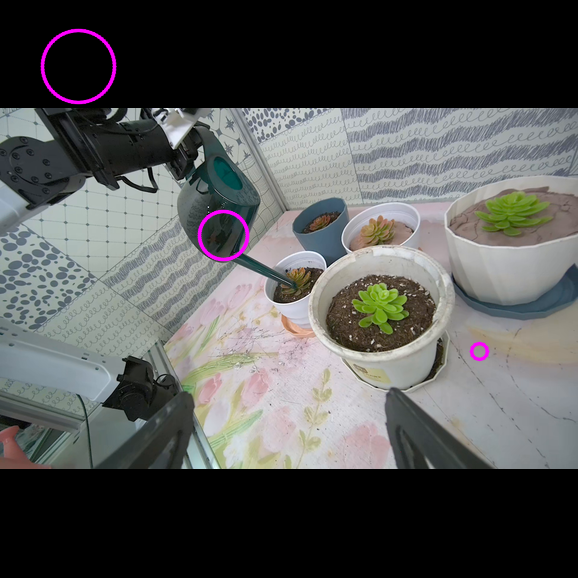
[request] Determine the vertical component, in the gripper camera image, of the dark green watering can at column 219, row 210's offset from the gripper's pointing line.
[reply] 4.0 cm up.
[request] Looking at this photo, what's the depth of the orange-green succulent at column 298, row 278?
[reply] About 39.3 cm.
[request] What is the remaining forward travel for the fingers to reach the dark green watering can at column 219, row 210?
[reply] About 28.9 cm.
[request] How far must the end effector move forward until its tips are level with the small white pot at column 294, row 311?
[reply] About 24.3 cm.
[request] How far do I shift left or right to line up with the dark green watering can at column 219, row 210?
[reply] 11.4 cm to the left.
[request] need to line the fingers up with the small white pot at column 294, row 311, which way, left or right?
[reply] Right.
